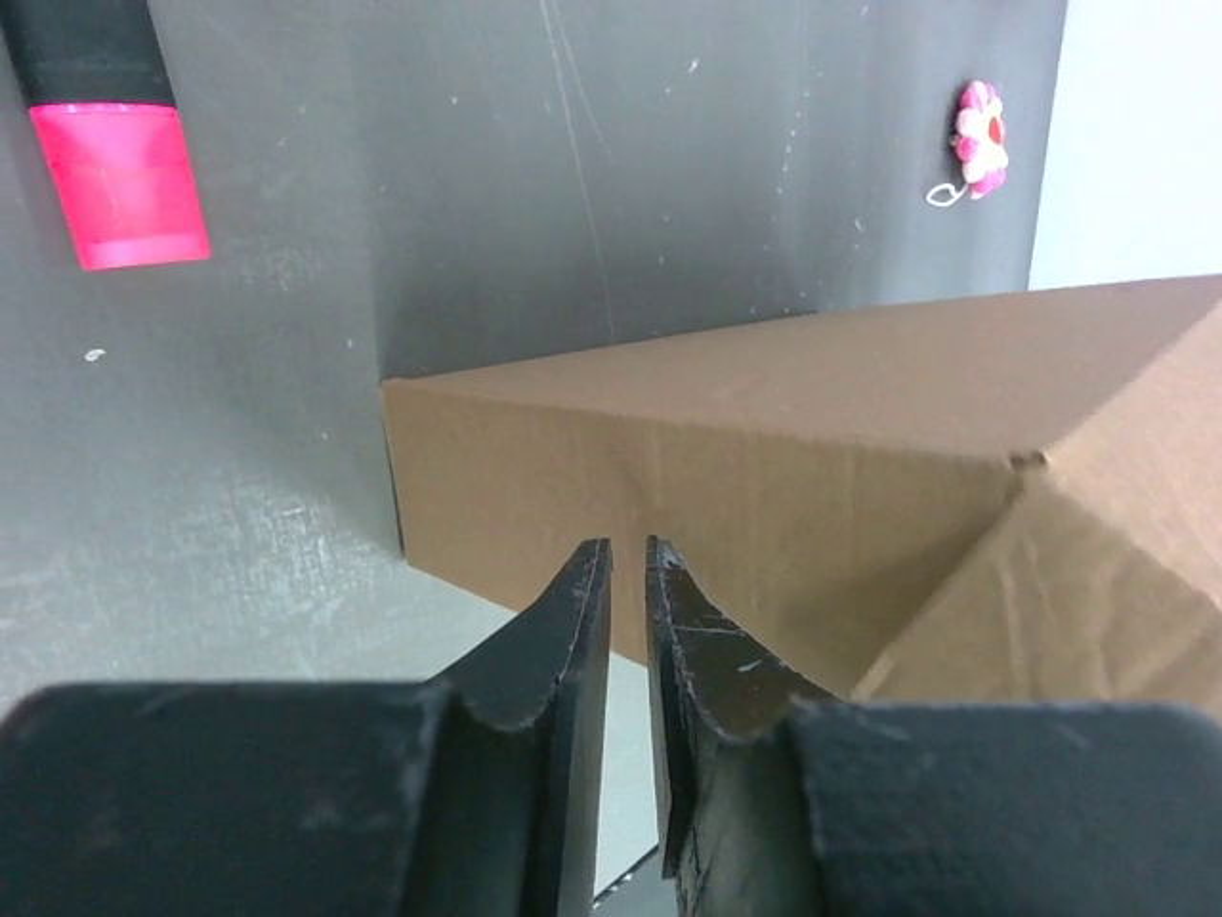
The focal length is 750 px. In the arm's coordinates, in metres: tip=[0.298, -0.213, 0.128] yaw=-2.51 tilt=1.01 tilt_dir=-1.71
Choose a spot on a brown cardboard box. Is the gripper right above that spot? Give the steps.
Brown cardboard box: at (957, 497)
Where the gripper would land: (625, 555)
Error right in the picture ≈ 0.004 m
Error up in the picture ≈ 0.023 m
Picture right, in the arm's axes = (cos(yaw), sin(yaw)) = (cos(-2.51), sin(-2.51)) = (-0.807, -0.590)
Picture up, in the arm's axes = (-sin(yaw), cos(yaw)) = (0.590, -0.807)
Move = error right * picture right + error up * picture up = 0.004 * (-0.807, -0.590) + 0.023 * (0.590, -0.807) = (0.010, -0.021) m
Target = tip + move = (0.298, -0.213) + (0.010, -0.021) = (0.308, -0.234) m
Distance to move = sqrt(0.010^2 + (-0.021)^2) = 0.023 m
Lined up (within 0.02 m)? 0.023 >= 0.02, so no
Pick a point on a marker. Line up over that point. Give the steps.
Marker: at (86, 56)
Where the gripper would land: (625, 555)
Error right in the picture ≈ -0.058 m
Error up in the picture ≈ 0.100 m
Picture right, in the arm's axes = (cos(yaw), sin(yaw)) = (cos(-2.51), sin(-2.51)) = (-0.807, -0.590)
Picture up, in the arm's axes = (-sin(yaw), cos(yaw)) = (0.590, -0.807)
Move = error right * picture right + error up * picture up = -0.058 * (-0.807, -0.590) + 0.100 * (0.590, -0.807) = (0.106, -0.046) m
Target = tip + move = (0.298, -0.213) + (0.106, -0.046) = (0.404, -0.259) m
Distance to move = sqrt(0.106^2 + (-0.046)^2) = 0.116 m
Lined up to begin with (within 0.02 m)? 0.116 >= 0.02, so no
